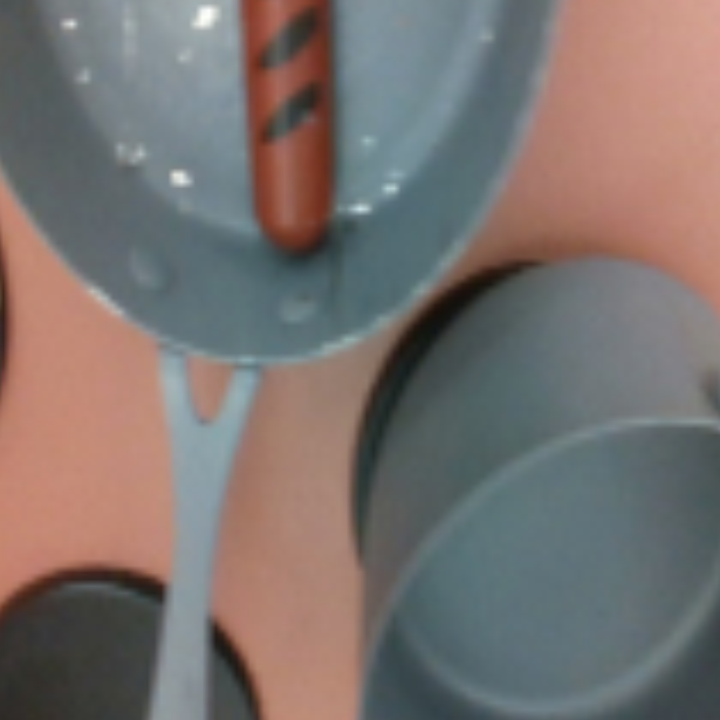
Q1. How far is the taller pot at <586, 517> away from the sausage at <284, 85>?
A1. Somewhere around 15.3 centimetres.

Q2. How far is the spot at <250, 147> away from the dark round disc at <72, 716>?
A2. Somewhere around 19.5 centimetres.

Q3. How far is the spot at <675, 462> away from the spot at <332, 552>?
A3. Somewhere around 12.8 centimetres.

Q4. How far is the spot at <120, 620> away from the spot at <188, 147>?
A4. Somewhere around 14.3 centimetres.

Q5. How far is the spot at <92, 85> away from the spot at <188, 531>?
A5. Somewhere around 11.2 centimetres.

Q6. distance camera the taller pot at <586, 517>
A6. Maybe 29.8 centimetres.

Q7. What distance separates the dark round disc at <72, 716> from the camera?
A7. 34.3 centimetres or so.

